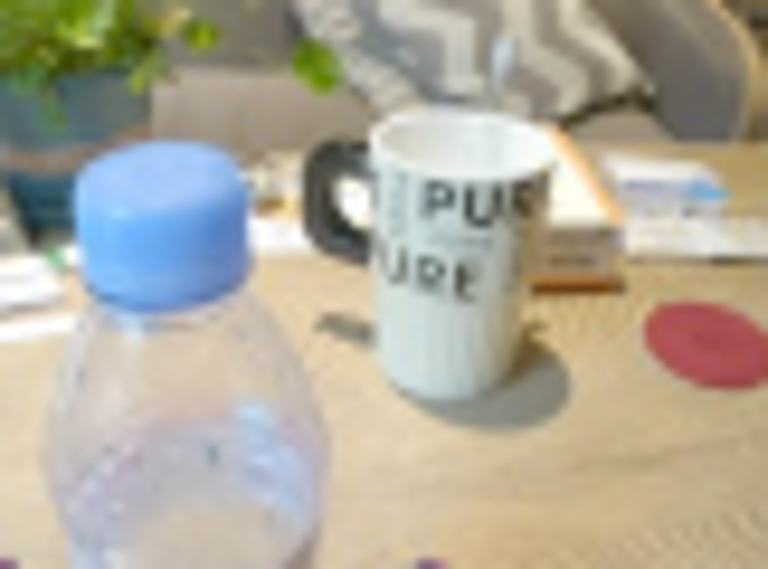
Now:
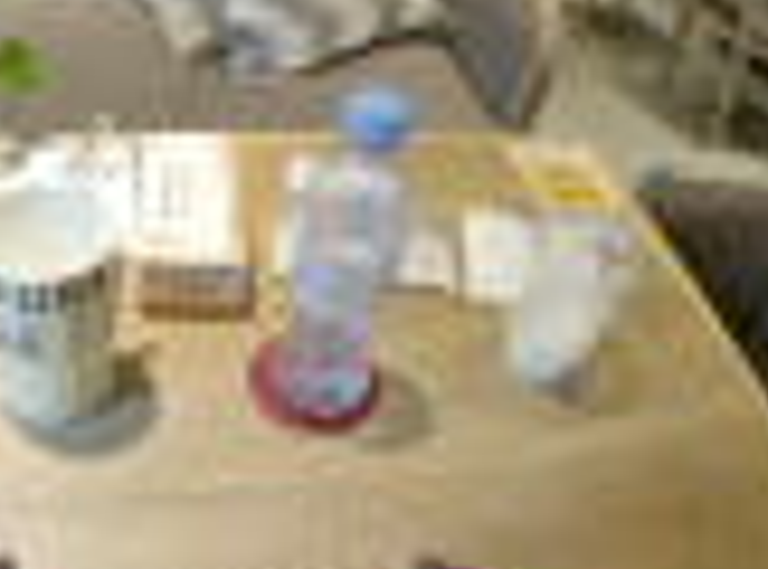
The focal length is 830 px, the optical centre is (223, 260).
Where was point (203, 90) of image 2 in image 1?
hidden
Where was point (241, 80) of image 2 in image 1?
hidden
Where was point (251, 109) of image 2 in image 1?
hidden
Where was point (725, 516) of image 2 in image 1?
out of view
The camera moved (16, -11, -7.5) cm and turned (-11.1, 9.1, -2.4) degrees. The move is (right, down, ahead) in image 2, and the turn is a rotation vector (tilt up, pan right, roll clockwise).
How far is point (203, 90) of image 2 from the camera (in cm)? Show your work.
Same point in image 1: hidden, so can't triangulate
Estimated depth ≈ 128.1 cm
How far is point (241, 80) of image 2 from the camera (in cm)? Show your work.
Same point in image 1: hidden, so can't triangulate
Estimated depth ≈ 130.2 cm
